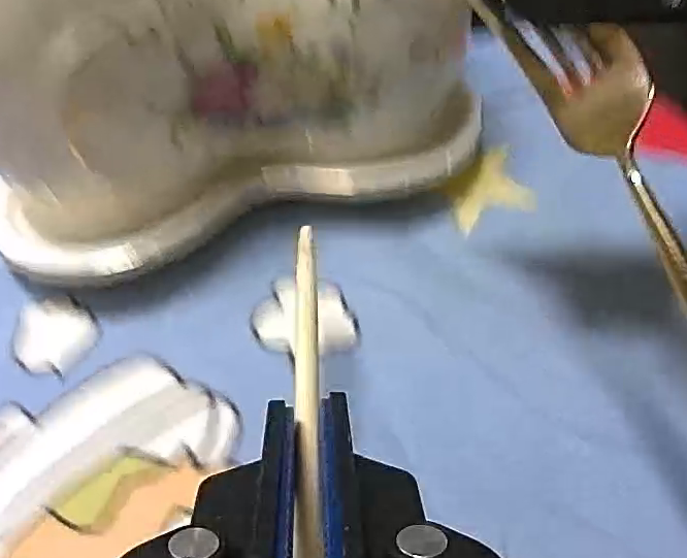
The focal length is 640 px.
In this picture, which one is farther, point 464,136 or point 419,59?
point 464,136

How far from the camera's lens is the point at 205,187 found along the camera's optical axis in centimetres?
19.7

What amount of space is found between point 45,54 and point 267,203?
10.7cm

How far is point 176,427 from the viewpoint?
167 mm

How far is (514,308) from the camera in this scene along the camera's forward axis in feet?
0.63

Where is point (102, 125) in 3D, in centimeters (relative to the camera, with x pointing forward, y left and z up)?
(15.3, 6.2, 4.0)

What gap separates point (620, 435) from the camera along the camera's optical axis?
0.16 meters

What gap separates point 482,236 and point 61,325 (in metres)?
0.14

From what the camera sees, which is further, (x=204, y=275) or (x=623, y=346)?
(x=204, y=275)

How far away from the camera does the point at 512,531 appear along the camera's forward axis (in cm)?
14.2

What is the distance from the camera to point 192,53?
155 millimetres

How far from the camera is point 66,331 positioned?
0.623ft

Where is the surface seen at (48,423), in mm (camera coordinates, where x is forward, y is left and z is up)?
(166, 84, -42)

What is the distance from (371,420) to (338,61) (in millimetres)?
98

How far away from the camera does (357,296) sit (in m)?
0.20

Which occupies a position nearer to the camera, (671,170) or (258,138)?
(258,138)

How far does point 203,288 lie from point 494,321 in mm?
92

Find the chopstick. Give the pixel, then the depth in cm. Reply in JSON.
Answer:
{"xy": [307, 346], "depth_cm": 13.9}
